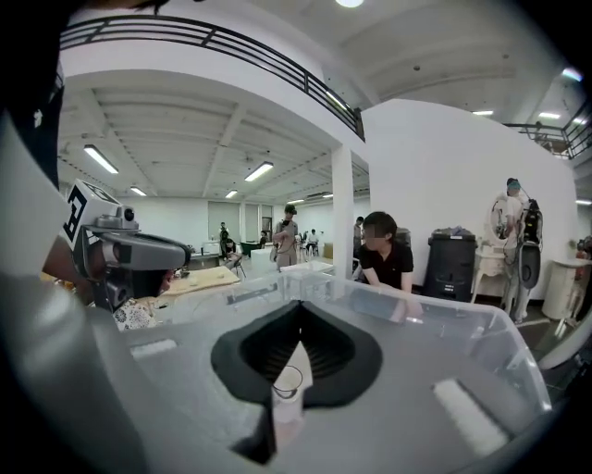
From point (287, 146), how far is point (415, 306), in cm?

about 284.9cm

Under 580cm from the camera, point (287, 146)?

yes

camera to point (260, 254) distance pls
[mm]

about 4241mm

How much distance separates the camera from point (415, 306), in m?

about 0.250m

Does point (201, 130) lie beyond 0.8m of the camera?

yes

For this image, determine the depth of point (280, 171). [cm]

about 360.7cm

